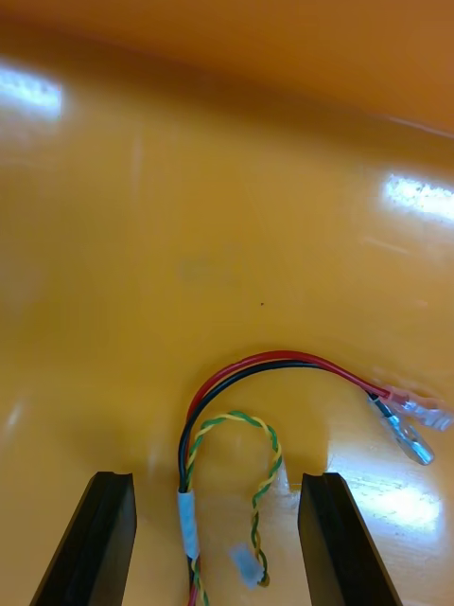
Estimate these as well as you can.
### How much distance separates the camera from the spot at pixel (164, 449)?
10.7 cm

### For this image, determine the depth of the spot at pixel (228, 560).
11.9 cm

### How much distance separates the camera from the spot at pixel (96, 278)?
9.3 cm

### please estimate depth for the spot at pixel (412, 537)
11.5 cm

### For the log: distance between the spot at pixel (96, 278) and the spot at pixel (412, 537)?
12.2 cm

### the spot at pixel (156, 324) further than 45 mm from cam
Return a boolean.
True

